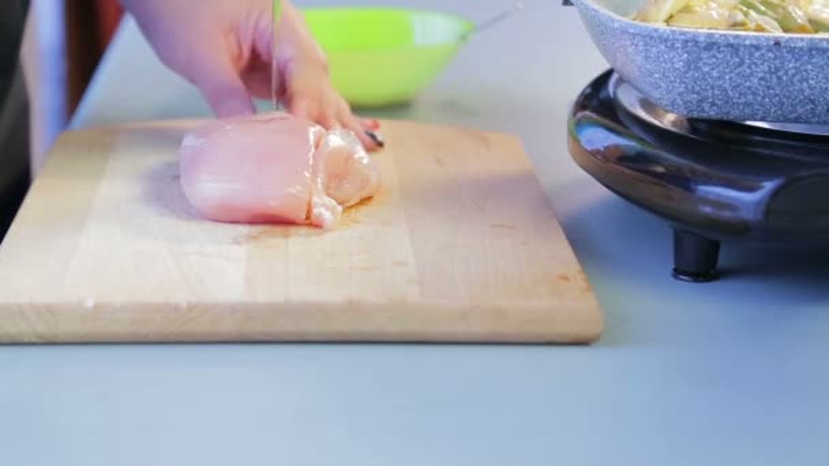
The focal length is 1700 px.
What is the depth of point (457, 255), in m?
1.067
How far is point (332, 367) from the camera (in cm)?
97.0
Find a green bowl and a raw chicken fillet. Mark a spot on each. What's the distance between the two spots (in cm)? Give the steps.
Green bowl: at (385, 51), depth ≈ 135.2 cm
Raw chicken fillet: at (274, 171), depth ≈ 111.8 cm
Offset across the image ≈ 12.5 cm
Depth offset = 135.2 − 111.8 = 23.4 cm
Distance = √(offset across the image² + depth offset²) = √(12.5² + 23.4²) = 26.5 cm
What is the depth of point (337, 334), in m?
0.993
